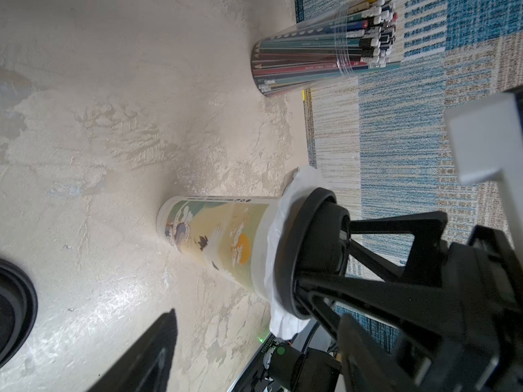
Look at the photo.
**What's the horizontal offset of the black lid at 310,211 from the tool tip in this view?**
0.034 meters right.

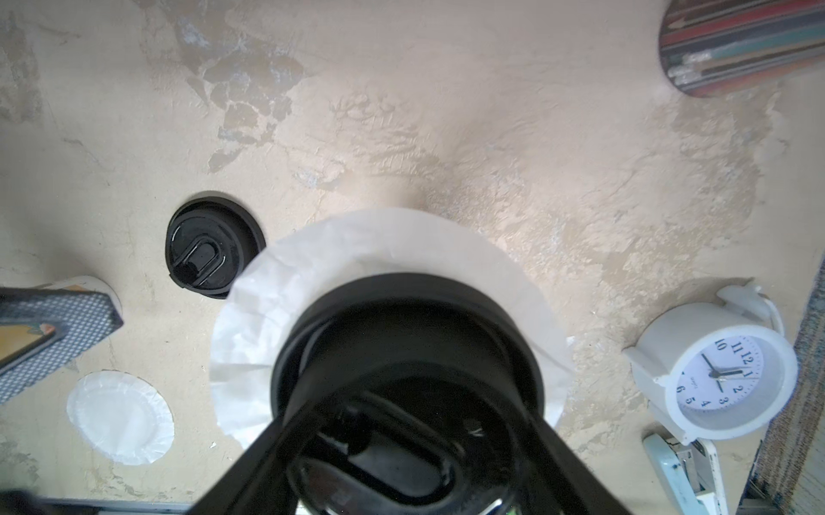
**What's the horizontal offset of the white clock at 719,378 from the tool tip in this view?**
0.273 meters right.

